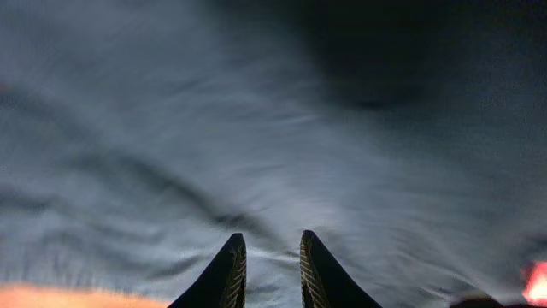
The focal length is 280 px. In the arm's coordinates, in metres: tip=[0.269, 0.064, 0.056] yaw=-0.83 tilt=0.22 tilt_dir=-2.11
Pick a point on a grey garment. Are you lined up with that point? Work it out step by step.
Grey garment: at (183, 140)
Spot straight below the gripper: (263, 139)
Offset right in the picture: about -0.043 m
Offset up in the picture: about 0.000 m
Picture right, in the arm's axes = (cos(yaw), sin(yaw)) = (cos(-0.83), sin(-0.83)) = (0.675, -0.738)
Picture up, in the arm's axes = (-sin(yaw), cos(yaw)) = (0.738, 0.675)
Move = offset right * picture right + offset up * picture up = -0.043 * (0.675, -0.738) + 0.000 * (0.738, 0.675) = (-0.029, 0.032) m
Target = tip + move = (0.269, 0.064) + (-0.029, 0.032) = (0.240, 0.096) m
Distance to move = sqrt((-0.029)^2 + 0.032^2) = 0.043 m
Lined up (within 0.02 m)? 0.043 >= 0.02, so no
